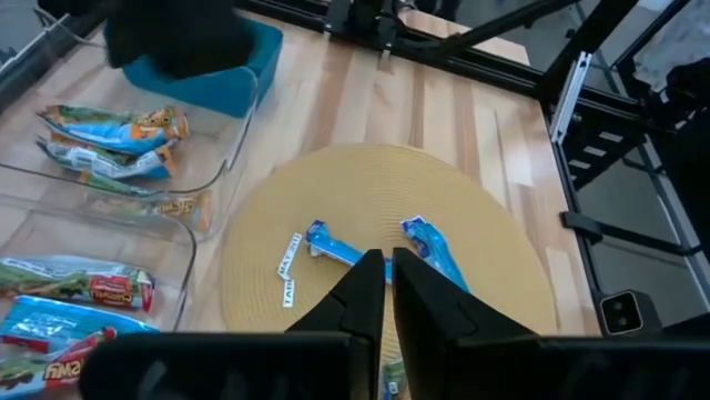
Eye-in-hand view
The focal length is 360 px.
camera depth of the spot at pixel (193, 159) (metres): 0.421
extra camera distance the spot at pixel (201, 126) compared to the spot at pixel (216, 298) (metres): 0.111
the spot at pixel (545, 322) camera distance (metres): 0.409
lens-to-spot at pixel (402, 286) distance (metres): 0.088
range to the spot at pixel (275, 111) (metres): 0.496
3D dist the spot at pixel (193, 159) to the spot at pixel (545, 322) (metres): 0.450
